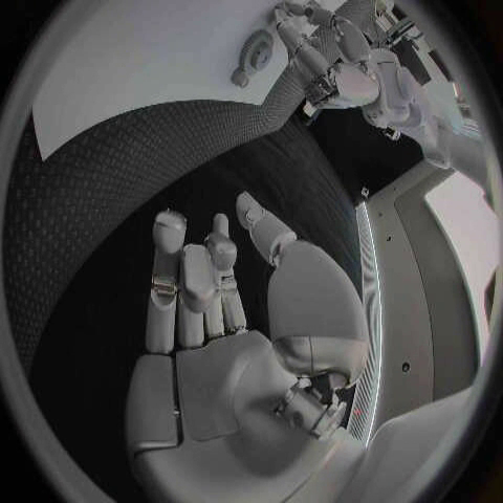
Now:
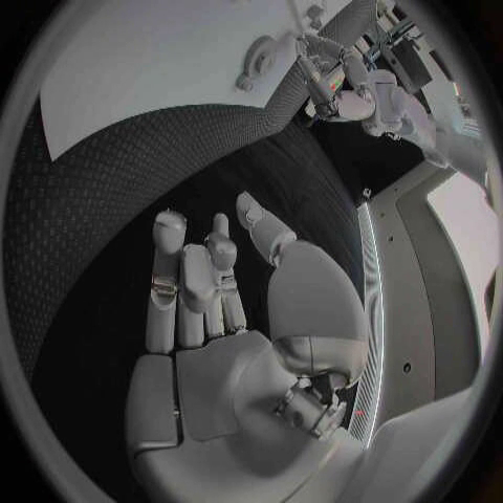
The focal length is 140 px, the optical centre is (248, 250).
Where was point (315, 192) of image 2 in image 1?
[314, 191]
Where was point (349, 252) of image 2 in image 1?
[347, 251]
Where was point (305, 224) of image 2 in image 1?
[303, 223]
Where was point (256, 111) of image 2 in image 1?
[252, 108]
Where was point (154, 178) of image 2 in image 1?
[148, 176]
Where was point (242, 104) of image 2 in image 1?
[238, 101]
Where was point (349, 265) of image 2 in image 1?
[348, 265]
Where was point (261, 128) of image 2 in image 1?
[258, 126]
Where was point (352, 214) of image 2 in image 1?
[350, 213]
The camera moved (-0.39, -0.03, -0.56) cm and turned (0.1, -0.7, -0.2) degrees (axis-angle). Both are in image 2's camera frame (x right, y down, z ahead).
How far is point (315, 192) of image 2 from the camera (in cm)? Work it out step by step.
In image 1: (314, 191)
Lens distortion: too large to triangulate
Depth ≈ 133.3 cm
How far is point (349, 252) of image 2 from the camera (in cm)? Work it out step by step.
In image 1: (347, 251)
Lens distortion: too large to triangulate
Depth ≈ 141.6 cm
